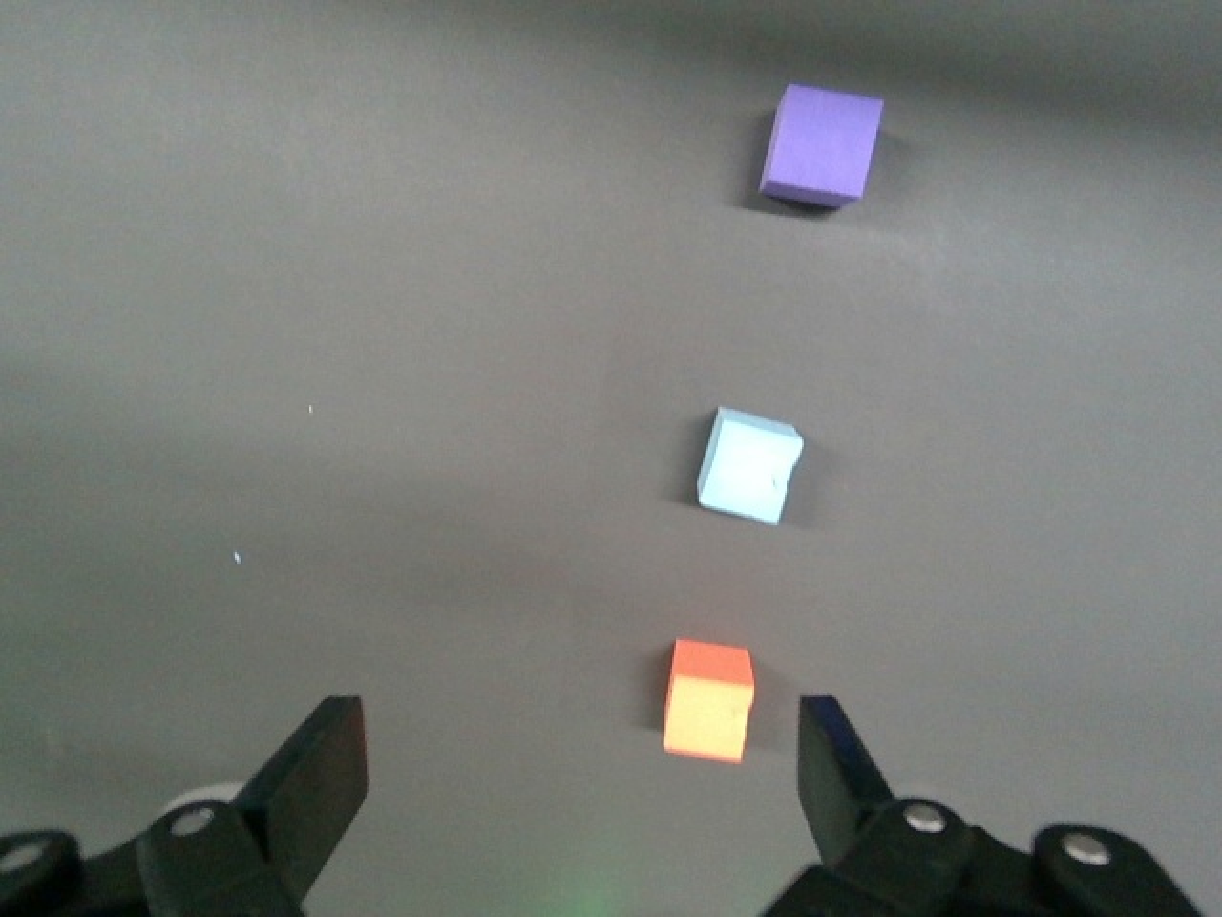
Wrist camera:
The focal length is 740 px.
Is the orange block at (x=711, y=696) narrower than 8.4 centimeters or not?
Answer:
yes
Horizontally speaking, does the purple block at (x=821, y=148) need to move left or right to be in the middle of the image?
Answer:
left
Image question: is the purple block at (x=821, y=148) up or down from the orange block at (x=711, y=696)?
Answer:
up
